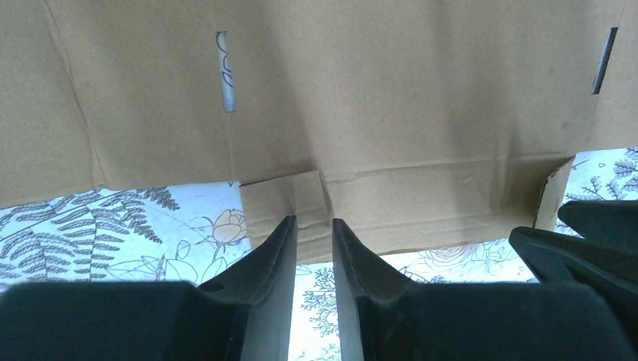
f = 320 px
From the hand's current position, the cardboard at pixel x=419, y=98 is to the right.
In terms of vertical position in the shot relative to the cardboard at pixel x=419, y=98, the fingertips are further down.
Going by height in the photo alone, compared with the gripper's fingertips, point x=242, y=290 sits lower.
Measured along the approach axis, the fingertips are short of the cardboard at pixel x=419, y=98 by 41 millimetres.
